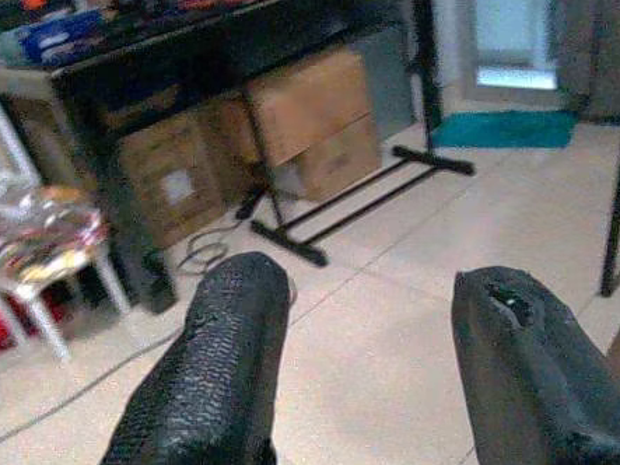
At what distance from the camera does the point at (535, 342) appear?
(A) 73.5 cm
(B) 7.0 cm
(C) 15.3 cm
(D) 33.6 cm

B

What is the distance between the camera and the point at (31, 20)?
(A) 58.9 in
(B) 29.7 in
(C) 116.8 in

A

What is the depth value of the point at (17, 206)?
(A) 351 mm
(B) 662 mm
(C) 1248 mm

C

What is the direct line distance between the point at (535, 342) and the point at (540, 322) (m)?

0.004 m.

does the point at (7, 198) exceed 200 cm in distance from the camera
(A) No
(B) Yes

A

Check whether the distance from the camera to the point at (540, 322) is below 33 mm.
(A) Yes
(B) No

B

